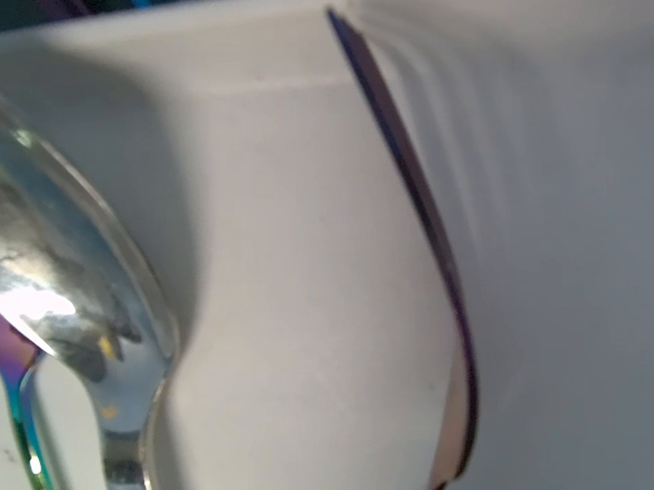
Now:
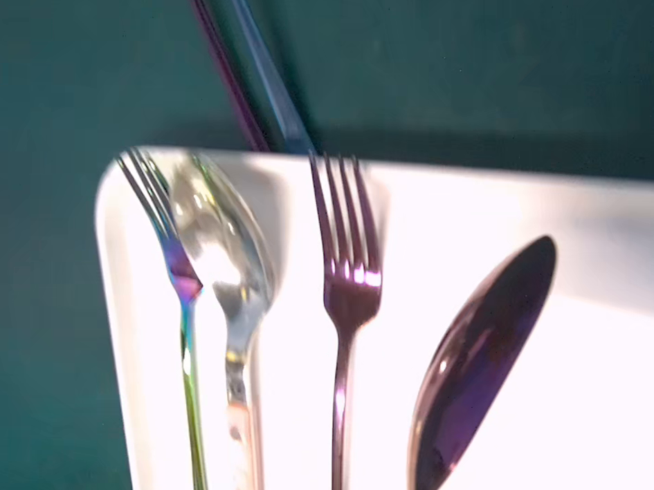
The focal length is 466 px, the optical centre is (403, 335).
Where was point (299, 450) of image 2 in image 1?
out of view
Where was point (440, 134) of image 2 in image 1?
out of view
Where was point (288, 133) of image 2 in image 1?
out of view
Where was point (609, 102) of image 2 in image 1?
out of view
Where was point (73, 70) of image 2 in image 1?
out of view
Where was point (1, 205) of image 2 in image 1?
out of view
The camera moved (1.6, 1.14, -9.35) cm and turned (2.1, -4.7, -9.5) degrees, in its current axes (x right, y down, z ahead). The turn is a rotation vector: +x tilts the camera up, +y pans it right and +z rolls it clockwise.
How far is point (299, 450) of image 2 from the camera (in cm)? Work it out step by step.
Same point in image 1: out of view, so can't triangulate
Depth by eye ≈ 20.6 cm
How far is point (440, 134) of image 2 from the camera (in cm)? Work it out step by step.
Same point in image 1: out of view, so can't triangulate
Depth by eye ≈ 15.7 cm
